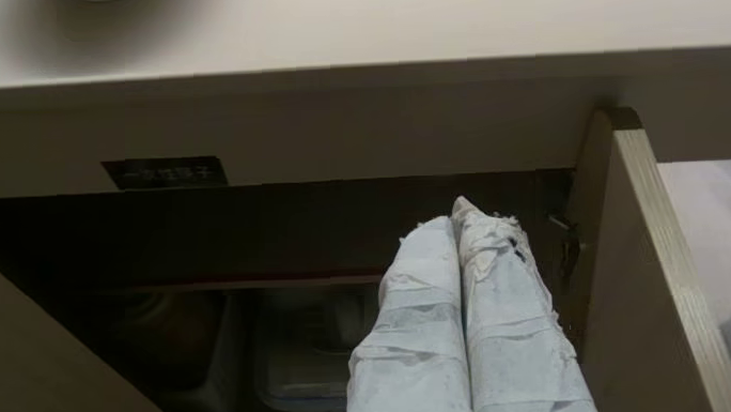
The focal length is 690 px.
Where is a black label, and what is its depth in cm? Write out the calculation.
Pixel: (164, 172)
Endpoints: (108, 176), (224, 171)
Apparent size = √((224 − 108)² + (176 − 171)²) = 116 px
Actual size ≈ 6.4 cm
Distance = focal length × actual size ÷ apparent size = 690 × 6.4 ÷ 116 = 38.1 cm
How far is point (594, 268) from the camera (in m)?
0.379
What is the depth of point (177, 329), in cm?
84.7
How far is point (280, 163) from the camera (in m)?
0.380
